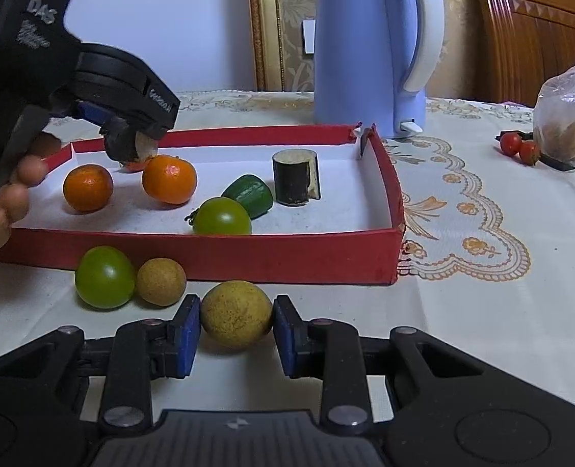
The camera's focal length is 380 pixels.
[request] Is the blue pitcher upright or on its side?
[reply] Upright
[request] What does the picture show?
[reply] A black gripper reaches around a small tan round fruit on a white tabletop, in front of a red-sided tray holding orange, green and black objects, with a blue pitcher behind.
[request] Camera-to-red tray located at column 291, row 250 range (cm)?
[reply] 19.3 centimeters
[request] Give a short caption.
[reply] Gripper at a small round fruit
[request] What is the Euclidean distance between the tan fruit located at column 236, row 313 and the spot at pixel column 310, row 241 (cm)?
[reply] 6.9 centimeters
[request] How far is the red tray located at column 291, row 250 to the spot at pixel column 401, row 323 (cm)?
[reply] 6.7 centimeters
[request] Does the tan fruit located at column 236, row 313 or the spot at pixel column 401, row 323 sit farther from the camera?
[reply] the spot at pixel column 401, row 323
